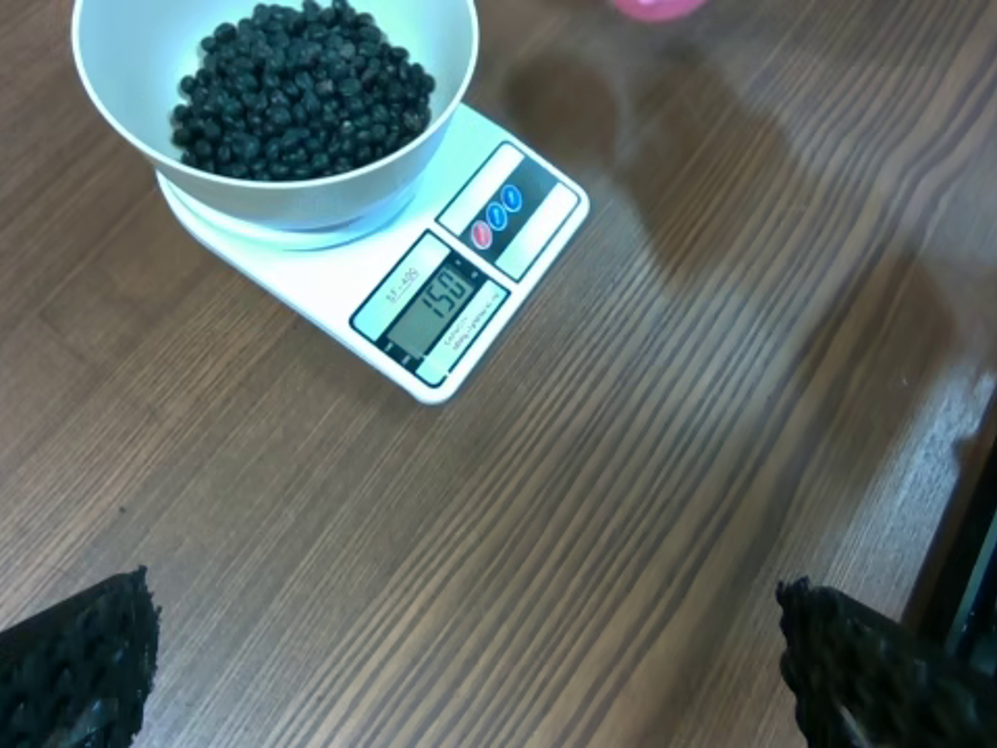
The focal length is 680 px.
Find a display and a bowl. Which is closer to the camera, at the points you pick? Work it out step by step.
Display: pixel (437, 304), depth ≈ 34.0 cm
Bowl: pixel (138, 38), depth ≈ 30.5 cm
Depths: 30.5 < 34.0
Closer to the camera: bowl
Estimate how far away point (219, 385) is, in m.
0.333
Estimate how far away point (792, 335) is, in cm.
38.0
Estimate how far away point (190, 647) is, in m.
0.296
